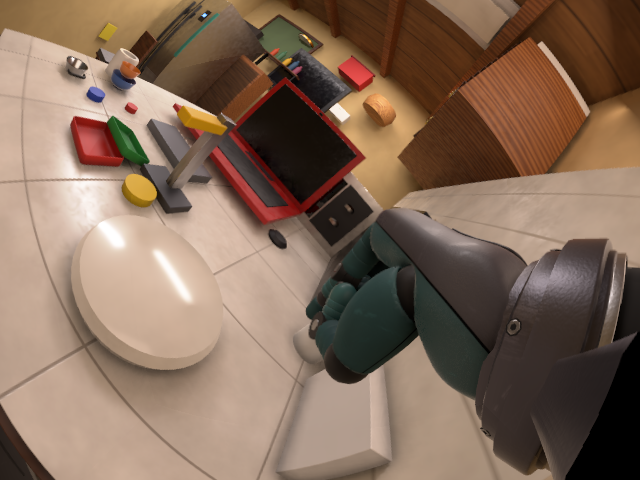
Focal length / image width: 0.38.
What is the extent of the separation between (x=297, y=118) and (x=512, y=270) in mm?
1428

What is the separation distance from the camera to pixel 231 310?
1.574 feet

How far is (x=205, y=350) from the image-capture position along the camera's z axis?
305mm

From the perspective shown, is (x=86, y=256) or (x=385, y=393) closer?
(x=86, y=256)

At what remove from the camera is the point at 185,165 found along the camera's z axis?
51.2cm

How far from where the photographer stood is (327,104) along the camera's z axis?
3102 mm

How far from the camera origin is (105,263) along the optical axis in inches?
9.06

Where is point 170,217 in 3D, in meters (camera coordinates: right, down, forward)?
(-0.355, -0.053, 0.499)

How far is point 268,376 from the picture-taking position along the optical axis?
0.424m

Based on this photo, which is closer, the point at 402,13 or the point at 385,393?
the point at 385,393

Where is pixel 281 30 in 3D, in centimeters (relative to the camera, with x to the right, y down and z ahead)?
(-65.6, -357.1, 301.0)

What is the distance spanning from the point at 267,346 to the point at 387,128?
3.398 m

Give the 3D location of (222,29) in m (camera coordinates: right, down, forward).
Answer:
(-1.180, -2.548, 1.979)

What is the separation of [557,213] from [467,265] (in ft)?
1.771

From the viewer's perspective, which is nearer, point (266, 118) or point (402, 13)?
point (266, 118)

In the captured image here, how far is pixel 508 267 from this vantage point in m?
0.052

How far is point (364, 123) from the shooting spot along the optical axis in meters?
3.175

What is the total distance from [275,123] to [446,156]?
3.678 feet

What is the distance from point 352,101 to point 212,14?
229.6 centimetres

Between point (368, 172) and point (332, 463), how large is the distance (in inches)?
132.69

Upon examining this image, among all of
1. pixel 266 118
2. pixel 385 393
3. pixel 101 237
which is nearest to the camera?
pixel 101 237

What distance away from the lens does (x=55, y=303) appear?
167mm

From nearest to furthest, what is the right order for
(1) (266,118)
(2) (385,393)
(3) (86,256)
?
(3) (86,256)
(2) (385,393)
(1) (266,118)
